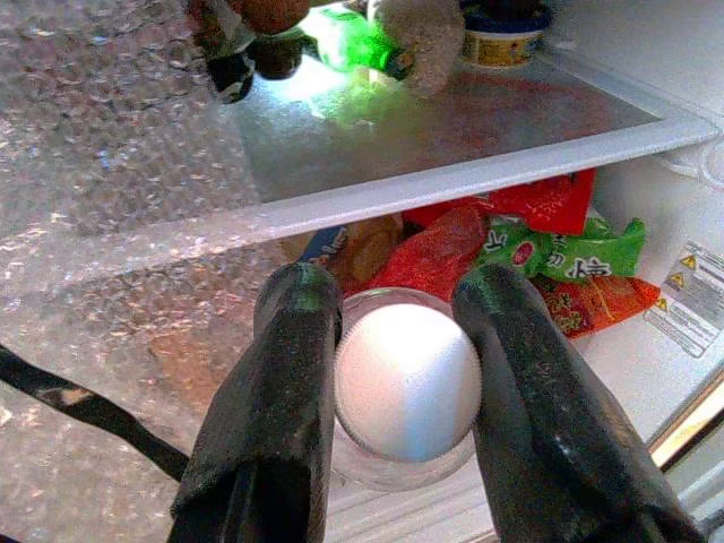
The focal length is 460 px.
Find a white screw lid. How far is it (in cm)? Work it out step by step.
Location: (408, 364)
Edge pixels: (407, 304), (407, 460)
Apparent size = 460 - 304 = 156 px
True size ≈ 2.6 cm
Depth = focal length · true size / apparent size = 460 · 2.6 / 156 = 7.7 cm
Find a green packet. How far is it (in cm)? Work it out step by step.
Location: (594, 253)
Edge pixels: (482, 249), (640, 250)
Apparent size = √((640 - 482)² + (250 - 249)²) = 158 px
True size ≈ 14.4 cm
Depth = focal length · true size / apparent size = 460 · 14.4 / 158 = 41.9 cm
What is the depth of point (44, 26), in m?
0.146
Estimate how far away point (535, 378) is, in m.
0.064
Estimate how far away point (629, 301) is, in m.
0.503
